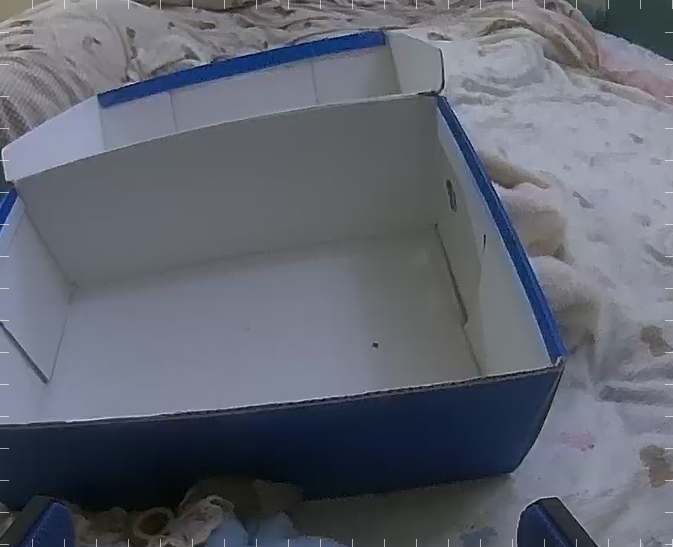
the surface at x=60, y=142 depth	46.6 centimetres.
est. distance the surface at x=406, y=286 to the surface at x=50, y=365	28.7 centimetres.
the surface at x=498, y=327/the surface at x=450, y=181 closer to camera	The surface at x=498, y=327.
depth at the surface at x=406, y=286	39.6 centimetres.
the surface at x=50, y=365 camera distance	38.0 centimetres.
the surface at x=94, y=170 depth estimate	37.0 centimetres.
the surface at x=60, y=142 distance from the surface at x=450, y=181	36.6 centimetres.
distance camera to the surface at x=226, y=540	21.6 centimetres.
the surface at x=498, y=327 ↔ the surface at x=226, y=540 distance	18.4 centimetres.
